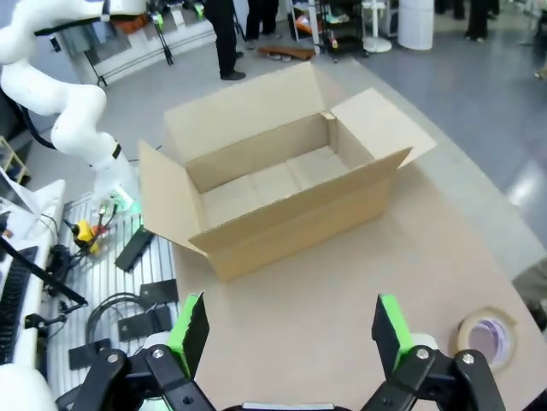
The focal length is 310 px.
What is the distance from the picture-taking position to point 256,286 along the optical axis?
0.56m

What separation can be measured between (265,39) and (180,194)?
3.65 m

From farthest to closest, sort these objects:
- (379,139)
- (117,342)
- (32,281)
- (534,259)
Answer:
(534,259) → (32,281) → (117,342) → (379,139)

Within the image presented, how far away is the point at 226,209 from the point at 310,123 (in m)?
0.28

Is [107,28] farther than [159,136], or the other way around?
[107,28]

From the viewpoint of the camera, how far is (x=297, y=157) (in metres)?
0.75

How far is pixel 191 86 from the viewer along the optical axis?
2.98 meters

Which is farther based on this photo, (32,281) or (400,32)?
(400,32)

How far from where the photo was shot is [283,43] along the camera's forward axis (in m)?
3.32

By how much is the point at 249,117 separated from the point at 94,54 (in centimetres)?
396.6

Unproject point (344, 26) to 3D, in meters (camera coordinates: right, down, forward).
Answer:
(0.692, -1.856, 2.642)

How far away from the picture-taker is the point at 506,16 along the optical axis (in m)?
3.23

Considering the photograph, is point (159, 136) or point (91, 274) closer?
point (91, 274)

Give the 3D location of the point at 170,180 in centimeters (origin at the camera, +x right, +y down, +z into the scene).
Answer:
(-19.8, -6.3, 56.5)

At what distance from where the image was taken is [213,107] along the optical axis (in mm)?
622

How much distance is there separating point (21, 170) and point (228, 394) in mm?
3585

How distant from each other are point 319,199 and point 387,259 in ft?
0.66

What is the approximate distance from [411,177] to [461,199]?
4.047 ft

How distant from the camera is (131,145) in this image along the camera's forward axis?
2505 mm

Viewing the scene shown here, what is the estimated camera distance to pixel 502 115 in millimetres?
2014

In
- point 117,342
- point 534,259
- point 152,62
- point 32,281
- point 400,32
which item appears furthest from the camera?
point 152,62

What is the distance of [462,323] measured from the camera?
401mm

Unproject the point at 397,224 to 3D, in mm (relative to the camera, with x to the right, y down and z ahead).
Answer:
(245, 22, 586)
